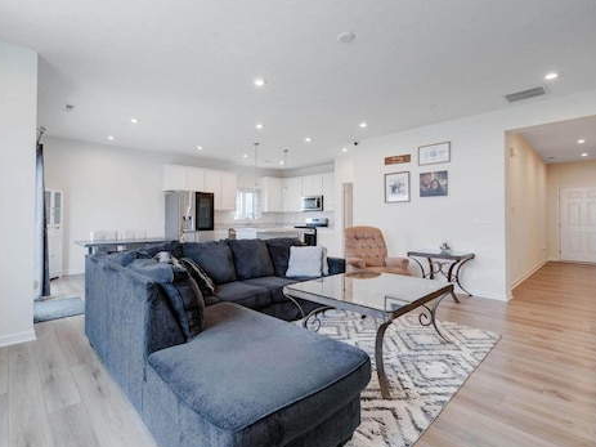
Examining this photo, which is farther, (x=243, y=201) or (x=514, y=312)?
(x=243, y=201)

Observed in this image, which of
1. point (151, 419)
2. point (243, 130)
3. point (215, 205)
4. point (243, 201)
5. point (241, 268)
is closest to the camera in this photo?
point (151, 419)

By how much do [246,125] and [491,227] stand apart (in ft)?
12.8

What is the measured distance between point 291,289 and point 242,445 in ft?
5.84

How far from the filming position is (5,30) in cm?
212

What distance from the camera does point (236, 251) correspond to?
3.51m

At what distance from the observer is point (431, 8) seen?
7.57 ft

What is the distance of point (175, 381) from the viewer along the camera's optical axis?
127 cm

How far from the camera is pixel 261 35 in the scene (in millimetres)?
2463

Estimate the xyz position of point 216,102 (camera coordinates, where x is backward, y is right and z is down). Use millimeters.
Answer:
(-3837, -1102, -1595)

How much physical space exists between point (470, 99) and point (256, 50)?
2935 mm

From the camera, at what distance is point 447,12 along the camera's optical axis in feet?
7.76

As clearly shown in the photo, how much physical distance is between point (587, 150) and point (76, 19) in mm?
8607

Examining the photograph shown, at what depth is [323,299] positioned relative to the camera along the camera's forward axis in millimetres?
2487

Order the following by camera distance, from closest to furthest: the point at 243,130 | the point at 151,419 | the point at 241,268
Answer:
the point at 151,419 < the point at 241,268 < the point at 243,130

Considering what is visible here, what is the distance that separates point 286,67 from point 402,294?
2.38 metres

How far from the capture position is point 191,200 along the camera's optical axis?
21.1 feet

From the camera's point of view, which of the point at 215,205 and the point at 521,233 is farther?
the point at 215,205

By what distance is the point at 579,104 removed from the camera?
164 inches

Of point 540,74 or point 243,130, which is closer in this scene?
point 540,74

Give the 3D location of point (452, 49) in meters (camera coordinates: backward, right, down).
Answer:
(-2.91, 1.33, -1.56)

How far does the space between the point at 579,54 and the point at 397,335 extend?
3077 mm

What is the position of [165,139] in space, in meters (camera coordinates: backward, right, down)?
(-5.54, -2.62, -1.63)
